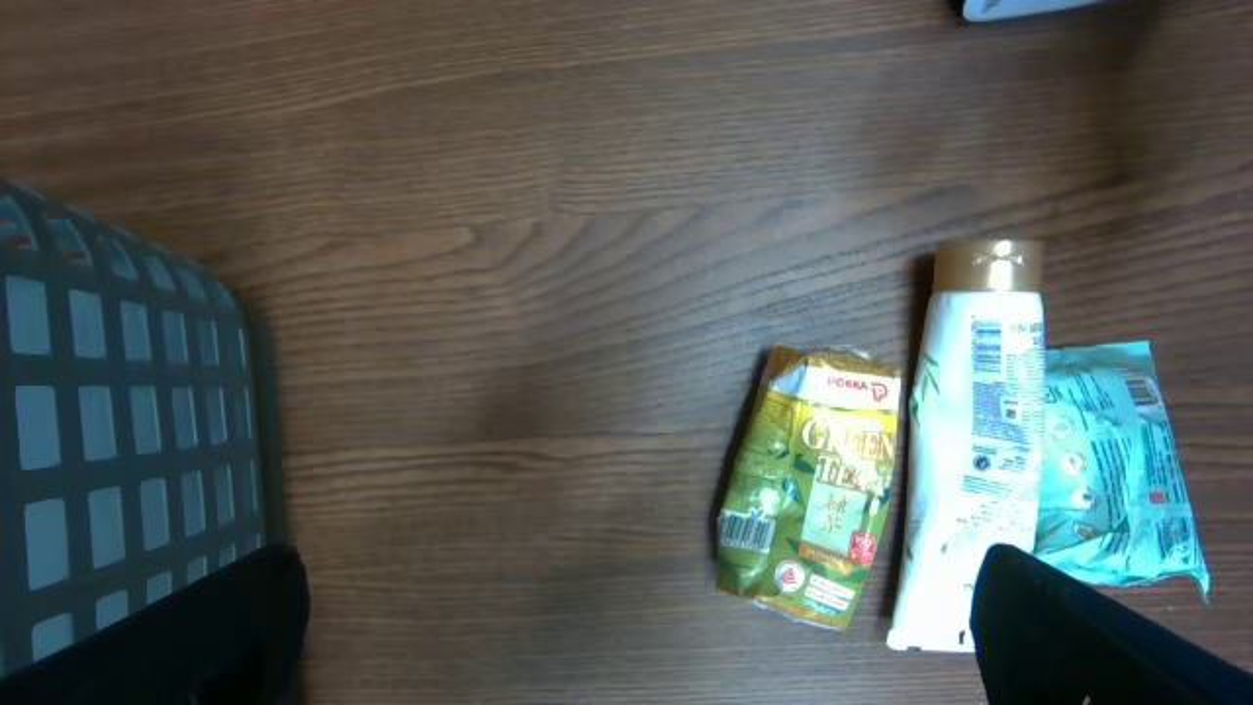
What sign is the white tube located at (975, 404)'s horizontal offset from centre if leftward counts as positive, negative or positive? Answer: negative
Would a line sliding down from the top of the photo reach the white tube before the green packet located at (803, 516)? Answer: yes
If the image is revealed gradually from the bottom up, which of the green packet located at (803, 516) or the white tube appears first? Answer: the green packet
